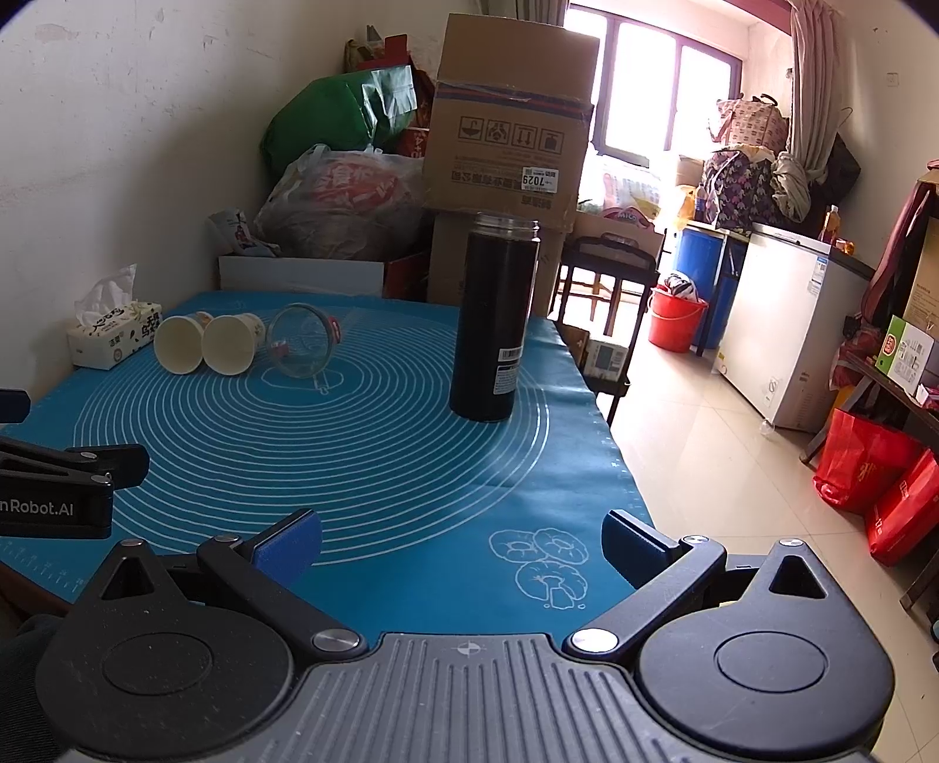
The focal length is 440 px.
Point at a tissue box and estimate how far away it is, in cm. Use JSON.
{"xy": [115, 336], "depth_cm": 40.2}
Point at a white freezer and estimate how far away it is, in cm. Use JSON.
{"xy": [791, 328], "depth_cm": 141.1}
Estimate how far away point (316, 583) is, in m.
0.23
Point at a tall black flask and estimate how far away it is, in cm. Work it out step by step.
Location: (497, 320)
Edge pixels: (459, 315), (526, 323)
Apparent size = √((526 − 459)² + (323 − 315)²) = 67 px
True size ≈ 6.0 cm
Depth = focal length × true size / apparent size = 440 × 6.0 / 67 = 39.4 cm
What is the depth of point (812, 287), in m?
1.27
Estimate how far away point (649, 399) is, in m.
1.61
